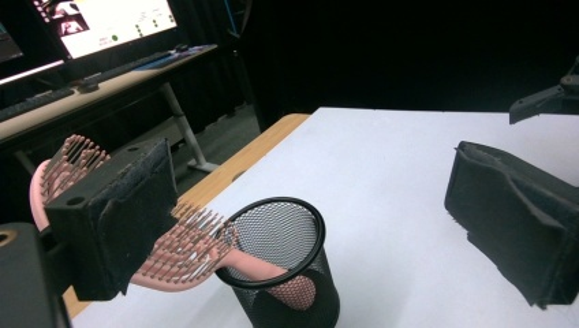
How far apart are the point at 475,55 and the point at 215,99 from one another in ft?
6.494

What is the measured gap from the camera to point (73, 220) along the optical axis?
60 mm

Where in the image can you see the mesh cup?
[284, 263]

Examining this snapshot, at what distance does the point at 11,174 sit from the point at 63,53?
1.842 feet

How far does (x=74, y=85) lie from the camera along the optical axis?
4.352 feet

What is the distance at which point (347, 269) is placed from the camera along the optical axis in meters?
0.301

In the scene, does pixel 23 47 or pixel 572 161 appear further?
pixel 23 47

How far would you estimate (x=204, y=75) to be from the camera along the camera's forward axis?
2.378m

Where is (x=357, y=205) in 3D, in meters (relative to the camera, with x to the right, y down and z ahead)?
(0.086, 0.052, 0.376)

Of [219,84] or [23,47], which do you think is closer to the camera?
[23,47]

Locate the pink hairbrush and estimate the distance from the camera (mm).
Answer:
(198,249), 195 mm

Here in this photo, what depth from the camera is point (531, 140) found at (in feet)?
1.299

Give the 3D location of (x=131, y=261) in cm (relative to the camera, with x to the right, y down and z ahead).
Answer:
(-3.9, 2.4, 7.4)

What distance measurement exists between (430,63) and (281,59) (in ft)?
2.233

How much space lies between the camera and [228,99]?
8.556ft

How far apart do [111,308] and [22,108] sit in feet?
3.894

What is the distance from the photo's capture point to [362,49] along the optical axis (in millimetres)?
1233

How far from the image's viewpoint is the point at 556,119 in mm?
419

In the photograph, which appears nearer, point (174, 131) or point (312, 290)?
point (312, 290)
